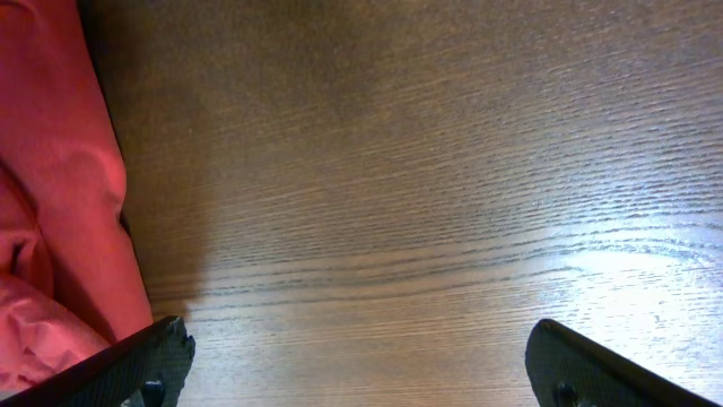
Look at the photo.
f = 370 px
checking depth order, the spot at pixel 347,69 or the spot at pixel 228,161 nearer the camera?
=> spot at pixel 347,69
What's the camera's distance to the spot at pixel 528,301, in cm? Leave out the unit.
=> 18.8
From where this photo was taken, how far away is the spot at pixel 85,336, in cm? Leave out the unit.
=> 16.6
Depth of the spot at pixel 691,121 from the viewer, in cm? Leave out the unit.
=> 14.5
Tell me the distance between the spot at pixel 691,121 and the spot at pixel 528,301. In cm, please. Leave out the unit.
=> 10.4
How much further away from here is the spot at pixel 124,156 than the spot at pixel 23,287, in cm? Leave out the unit.
=> 3.7
